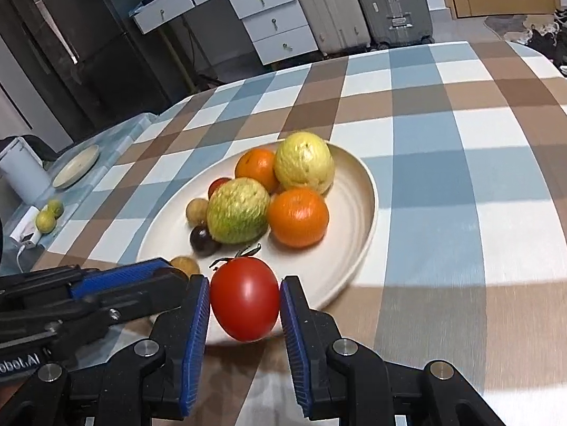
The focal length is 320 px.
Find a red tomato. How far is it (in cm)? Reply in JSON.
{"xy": [245, 297], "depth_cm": 11.7}
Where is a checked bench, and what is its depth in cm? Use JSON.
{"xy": [491, 212], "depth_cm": 17.6}
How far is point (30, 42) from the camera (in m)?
2.051
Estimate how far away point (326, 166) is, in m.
0.236
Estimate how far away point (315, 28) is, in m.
1.506
